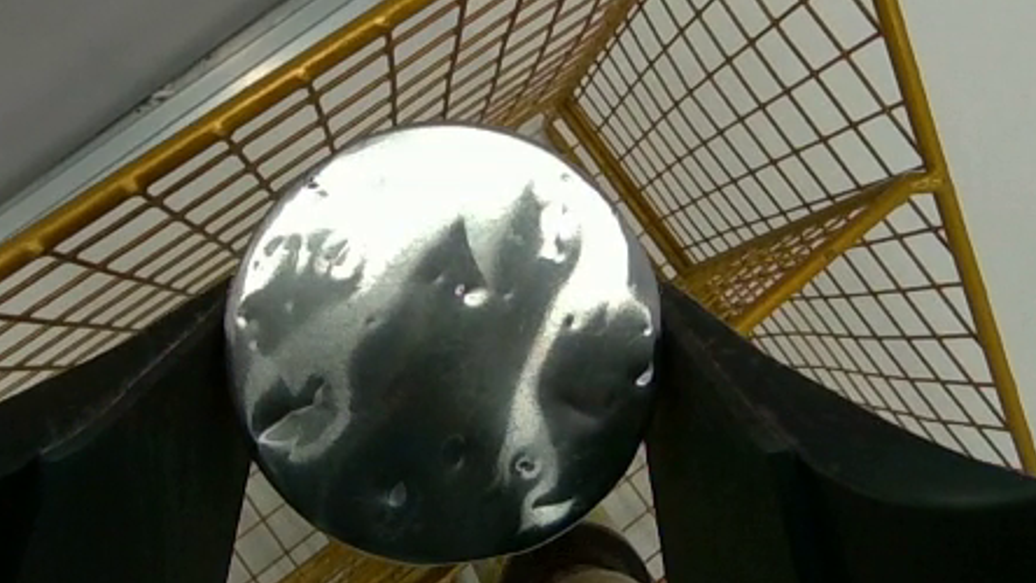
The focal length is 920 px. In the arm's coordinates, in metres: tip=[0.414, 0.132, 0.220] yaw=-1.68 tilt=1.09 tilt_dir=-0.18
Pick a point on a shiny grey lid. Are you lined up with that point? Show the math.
Shiny grey lid: pixel (442, 308)
Spot straight below the gripper: (454, 300)
Error right in the image: about -0.005 m
Error up in the image: about -0.005 m
Image right, in the arm's axes = (cos(yaw), sin(yaw)) = (cos(-1.68), sin(-1.68)) = (-0.109, -0.994)
Image up, in the arm's axes = (-sin(yaw), cos(yaw)) = (0.994, -0.109)
Move = error right * image right + error up * image up = -0.005 * (-0.109, -0.994) + (-0.005) * (0.994, -0.109) = (-0.004, 0.006) m
Goal = tip + move = (0.414, 0.132) + (-0.004, 0.006) = (0.410, 0.138) m
Distance to move = sqrt((-0.004)^2 + 0.006^2) = 0.007 m
Lined up (within 0.02 m)? 0.007 < 0.02, so yes
